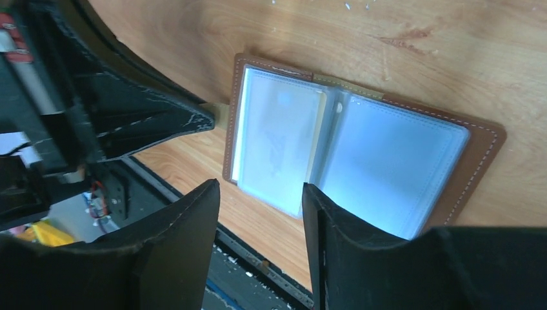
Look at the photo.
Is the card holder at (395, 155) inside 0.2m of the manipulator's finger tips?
yes
